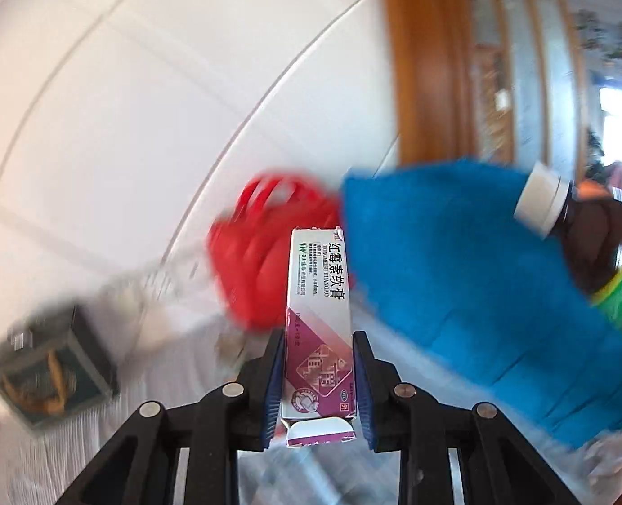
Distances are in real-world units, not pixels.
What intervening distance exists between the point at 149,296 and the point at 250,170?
34.3 cm

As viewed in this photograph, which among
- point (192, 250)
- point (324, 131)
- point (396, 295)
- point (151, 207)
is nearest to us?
point (396, 295)

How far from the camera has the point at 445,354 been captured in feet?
1.199

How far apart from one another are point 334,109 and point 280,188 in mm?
290

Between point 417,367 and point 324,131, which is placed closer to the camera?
point 417,367

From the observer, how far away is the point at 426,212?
1.042ft

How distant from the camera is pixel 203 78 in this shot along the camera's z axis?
0.442 metres

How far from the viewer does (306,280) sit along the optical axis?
5.03 inches

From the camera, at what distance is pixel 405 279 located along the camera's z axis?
0.385 meters

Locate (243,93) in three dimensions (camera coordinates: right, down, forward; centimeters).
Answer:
(-14.2, -33.9, 50.4)

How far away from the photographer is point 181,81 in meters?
0.419

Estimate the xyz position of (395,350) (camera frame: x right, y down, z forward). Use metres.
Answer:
(0.157, 0.181, 0.473)

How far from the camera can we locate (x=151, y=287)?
1.647 feet

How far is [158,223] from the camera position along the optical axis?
0.486 meters

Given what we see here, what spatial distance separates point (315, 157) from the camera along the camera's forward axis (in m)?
0.668

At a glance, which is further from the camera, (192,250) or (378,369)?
(192,250)

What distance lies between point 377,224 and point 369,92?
20.69 inches

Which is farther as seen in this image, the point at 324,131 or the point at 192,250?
the point at 324,131

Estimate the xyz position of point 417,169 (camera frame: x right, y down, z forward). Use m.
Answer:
(0.221, -0.176, 0.531)

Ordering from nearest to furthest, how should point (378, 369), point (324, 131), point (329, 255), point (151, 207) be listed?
1. point (378, 369)
2. point (329, 255)
3. point (151, 207)
4. point (324, 131)

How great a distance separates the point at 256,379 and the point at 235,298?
0.445 metres

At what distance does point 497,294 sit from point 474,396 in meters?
0.215
